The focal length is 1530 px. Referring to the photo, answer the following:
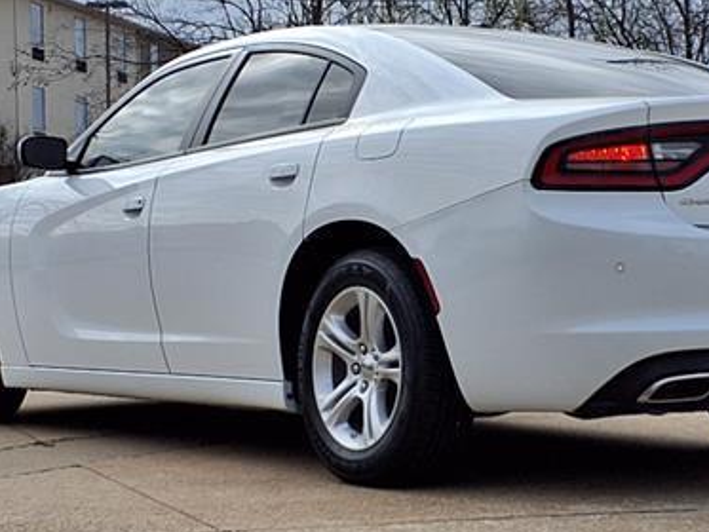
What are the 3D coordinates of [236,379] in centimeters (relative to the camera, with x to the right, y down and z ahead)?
(-40, 39, 534)

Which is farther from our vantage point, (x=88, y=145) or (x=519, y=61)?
(x=88, y=145)

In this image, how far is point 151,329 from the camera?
5.77 meters

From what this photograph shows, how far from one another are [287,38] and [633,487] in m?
2.06

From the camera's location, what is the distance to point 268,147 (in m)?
5.23

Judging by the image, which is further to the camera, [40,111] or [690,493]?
[40,111]

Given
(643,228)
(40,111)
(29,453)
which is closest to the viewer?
(643,228)

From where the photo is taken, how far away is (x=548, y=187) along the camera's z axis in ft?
13.7

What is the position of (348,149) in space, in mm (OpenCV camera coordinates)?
(-18, -368, 4829)

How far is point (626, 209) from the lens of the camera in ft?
13.7

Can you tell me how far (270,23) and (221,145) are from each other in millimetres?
14320

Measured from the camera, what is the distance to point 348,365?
4807 mm

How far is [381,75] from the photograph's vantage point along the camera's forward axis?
4977mm

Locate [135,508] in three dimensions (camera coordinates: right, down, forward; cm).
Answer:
(-65, 72, 466)

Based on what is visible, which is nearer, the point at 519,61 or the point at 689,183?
the point at 689,183

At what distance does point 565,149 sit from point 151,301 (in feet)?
6.88

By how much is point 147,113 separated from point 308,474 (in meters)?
1.84

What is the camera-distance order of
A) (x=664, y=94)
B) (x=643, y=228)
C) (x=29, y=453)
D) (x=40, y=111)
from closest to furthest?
(x=643, y=228) → (x=664, y=94) → (x=29, y=453) → (x=40, y=111)

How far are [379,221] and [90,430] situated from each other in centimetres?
255

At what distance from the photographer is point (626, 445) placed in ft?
18.8

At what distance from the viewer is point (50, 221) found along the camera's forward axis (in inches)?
253

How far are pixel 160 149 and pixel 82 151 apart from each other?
69cm

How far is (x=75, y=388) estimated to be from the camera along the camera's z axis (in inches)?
250
